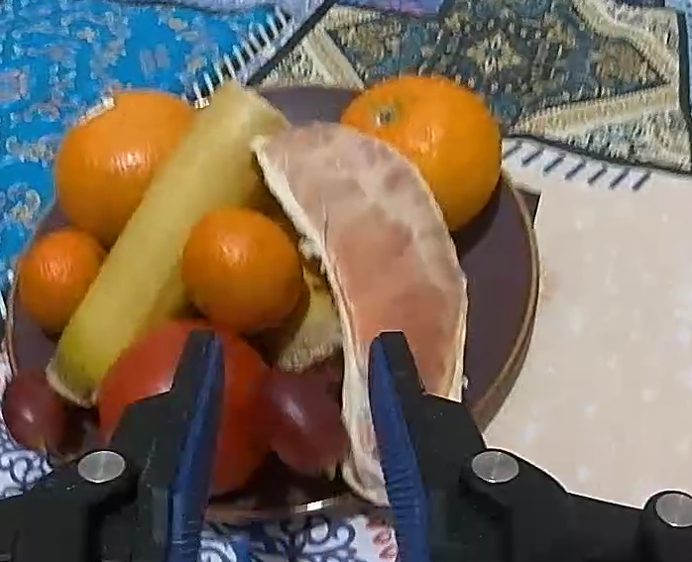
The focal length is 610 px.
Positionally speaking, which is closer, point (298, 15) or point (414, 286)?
point (414, 286)

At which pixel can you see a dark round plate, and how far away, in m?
(513,272), 0.202 m

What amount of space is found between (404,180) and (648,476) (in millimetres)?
122

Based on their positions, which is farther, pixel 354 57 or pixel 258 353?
pixel 354 57

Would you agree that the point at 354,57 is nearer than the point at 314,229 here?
No

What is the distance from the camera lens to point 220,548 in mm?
169

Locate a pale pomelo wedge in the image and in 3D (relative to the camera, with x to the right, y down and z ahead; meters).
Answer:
(384, 242), at (0.010, -0.010, 0.166)

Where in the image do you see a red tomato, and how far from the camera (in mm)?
(245, 391), 152 mm

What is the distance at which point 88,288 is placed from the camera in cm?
19.4

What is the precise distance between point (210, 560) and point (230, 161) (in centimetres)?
12.0

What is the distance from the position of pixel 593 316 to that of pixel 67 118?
271mm

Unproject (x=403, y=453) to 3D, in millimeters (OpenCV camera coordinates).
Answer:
(9, 27, 93)

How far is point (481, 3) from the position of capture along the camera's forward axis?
36.9 cm

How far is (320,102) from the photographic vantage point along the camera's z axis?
0.266 metres

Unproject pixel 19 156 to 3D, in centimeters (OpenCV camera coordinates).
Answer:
(-16.6, -6.1, 27.6)

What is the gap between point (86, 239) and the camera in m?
0.203

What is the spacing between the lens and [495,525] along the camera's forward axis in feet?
0.249

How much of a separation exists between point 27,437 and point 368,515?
103 millimetres

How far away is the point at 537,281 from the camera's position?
0.645ft

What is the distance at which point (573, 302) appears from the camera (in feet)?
0.689
